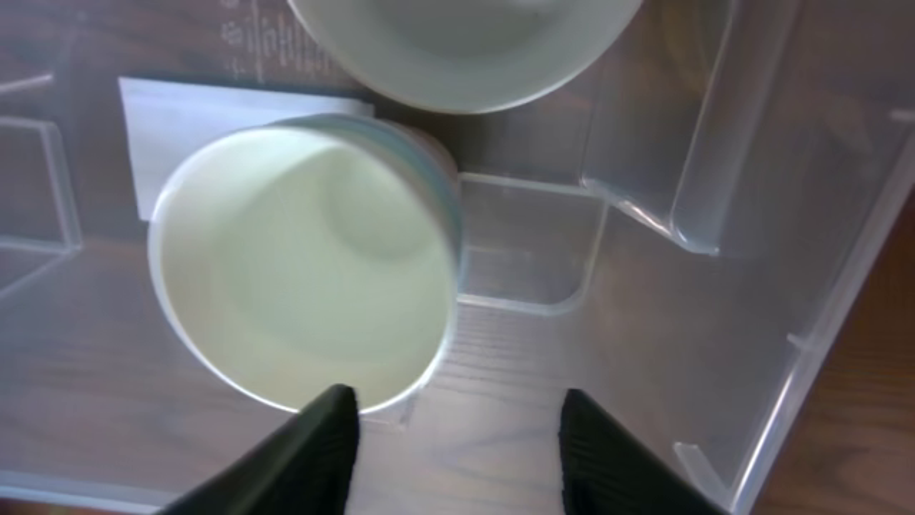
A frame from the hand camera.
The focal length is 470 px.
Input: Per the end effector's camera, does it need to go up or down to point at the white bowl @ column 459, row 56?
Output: Up.
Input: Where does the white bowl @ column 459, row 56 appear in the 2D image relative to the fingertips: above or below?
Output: Above.
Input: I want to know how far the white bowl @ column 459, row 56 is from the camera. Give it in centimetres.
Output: 18.3cm.
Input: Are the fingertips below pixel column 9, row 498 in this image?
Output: No.
